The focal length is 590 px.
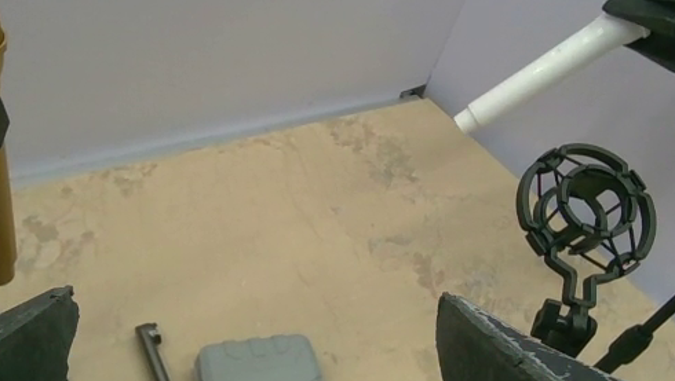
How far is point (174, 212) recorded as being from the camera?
74.2 cm

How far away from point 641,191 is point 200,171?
559 millimetres

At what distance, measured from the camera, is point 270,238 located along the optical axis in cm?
75.4

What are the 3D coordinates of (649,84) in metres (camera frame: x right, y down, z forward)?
(0.412, -0.140, 0.823)

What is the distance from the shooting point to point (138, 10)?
0.680 metres

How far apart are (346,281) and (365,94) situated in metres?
0.415

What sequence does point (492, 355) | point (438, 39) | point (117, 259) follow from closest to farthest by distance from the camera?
1. point (492, 355)
2. point (117, 259)
3. point (438, 39)

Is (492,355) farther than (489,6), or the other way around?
(489,6)

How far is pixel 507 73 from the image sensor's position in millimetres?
995

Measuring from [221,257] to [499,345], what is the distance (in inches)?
24.69

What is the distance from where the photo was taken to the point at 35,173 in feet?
2.381

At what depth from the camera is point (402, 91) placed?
1106 mm

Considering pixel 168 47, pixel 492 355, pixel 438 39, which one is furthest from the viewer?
pixel 438 39

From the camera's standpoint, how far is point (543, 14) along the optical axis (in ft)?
3.028

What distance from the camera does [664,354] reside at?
2.590 ft

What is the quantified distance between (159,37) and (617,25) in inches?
19.85

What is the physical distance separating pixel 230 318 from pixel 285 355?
99 millimetres

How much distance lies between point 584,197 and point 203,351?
36.7 centimetres

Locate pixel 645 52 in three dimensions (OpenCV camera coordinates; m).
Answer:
(0.288, -0.129, 0.583)

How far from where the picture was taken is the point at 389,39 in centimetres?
97.9

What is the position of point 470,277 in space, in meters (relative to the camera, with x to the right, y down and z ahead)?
(0.174, 0.116, 0.800)

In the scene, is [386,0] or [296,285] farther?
[386,0]
